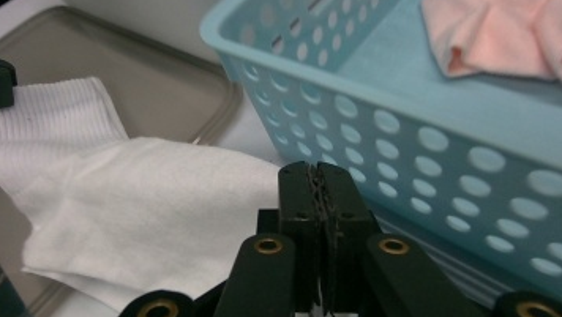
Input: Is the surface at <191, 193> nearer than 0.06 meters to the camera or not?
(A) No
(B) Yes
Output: (A)
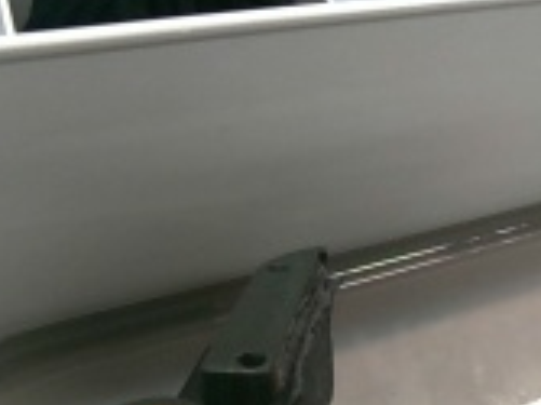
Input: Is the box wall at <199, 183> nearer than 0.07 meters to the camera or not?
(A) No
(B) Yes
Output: (A)
